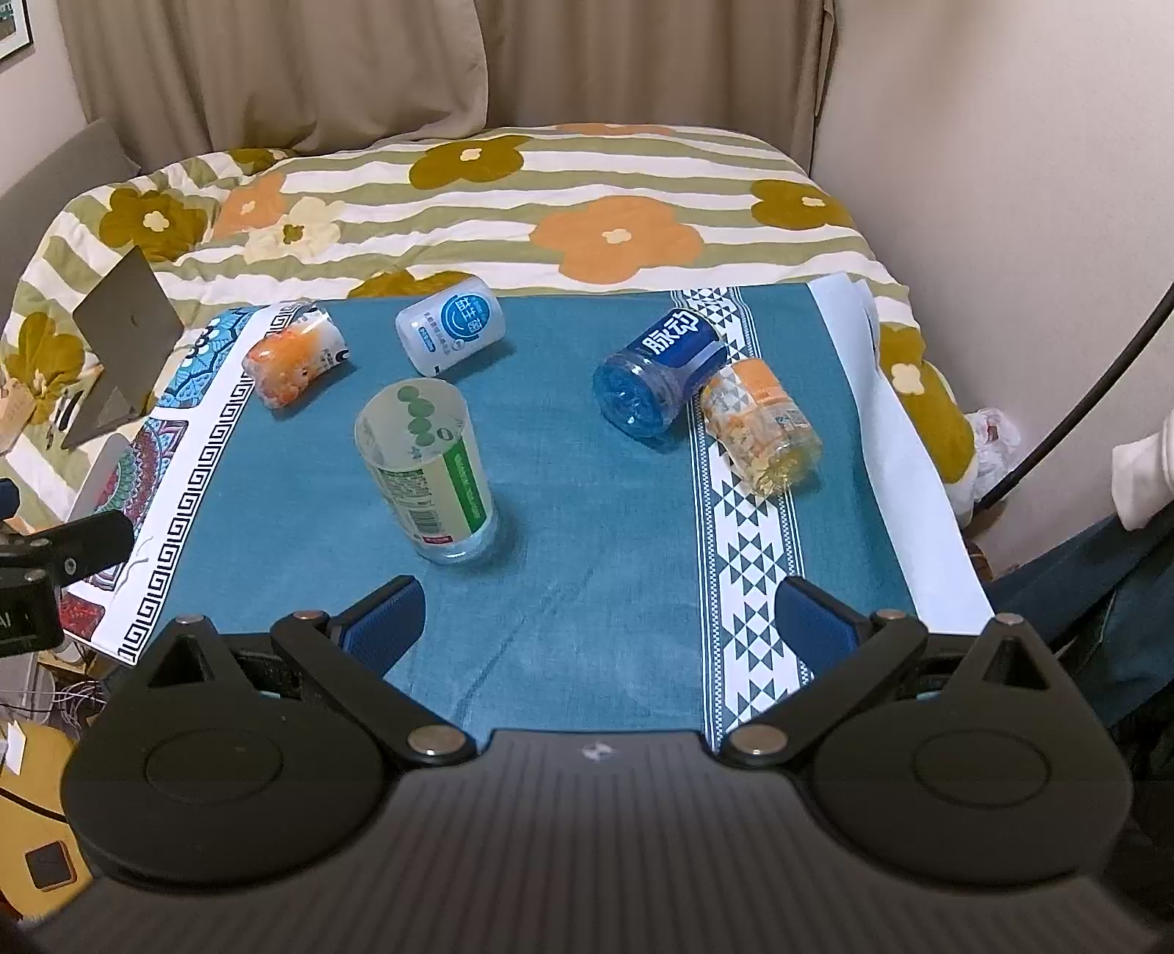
Input: How wide should I open the fingers to get around the blue label at (x=467, y=312), in centimetres? Just the number.
Output: 3.7
Input: Which is farther from the spot the photo was taken from, the blue cloth at (x=577, y=627) or the blue label at (x=467, y=312)?
Output: blue label
Input: Compute the norm of the vector from the blue cloth at (x=577, y=627) to the green label at (x=458, y=465). [centimetres] Just the number.
Output: 11.6
